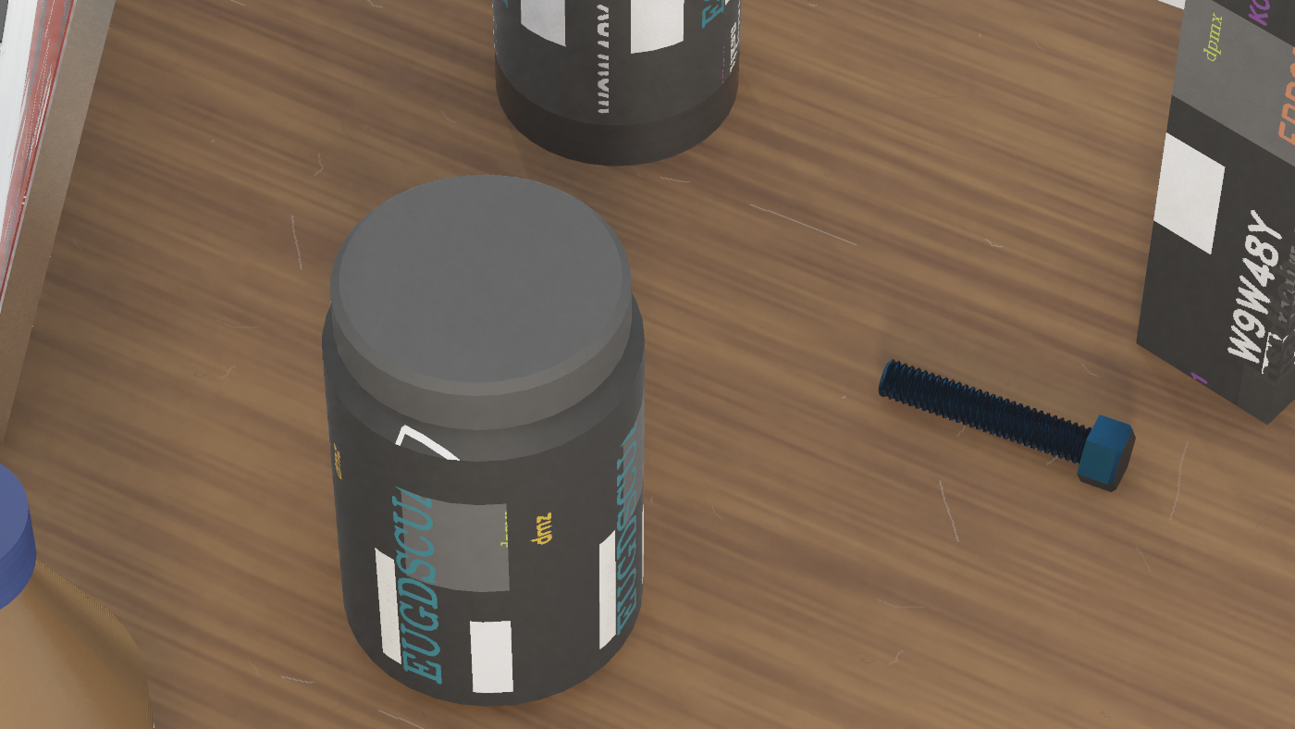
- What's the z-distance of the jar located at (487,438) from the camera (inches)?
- 33.4 in
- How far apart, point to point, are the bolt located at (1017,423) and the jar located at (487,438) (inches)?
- 6.7 in
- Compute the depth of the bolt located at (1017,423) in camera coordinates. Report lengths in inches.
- 37.9 in
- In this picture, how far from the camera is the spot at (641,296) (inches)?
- 39.6 in
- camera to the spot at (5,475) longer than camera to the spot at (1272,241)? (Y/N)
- N
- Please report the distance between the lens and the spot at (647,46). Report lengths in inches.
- 39.6 in
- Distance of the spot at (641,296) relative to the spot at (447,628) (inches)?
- 5.7 in
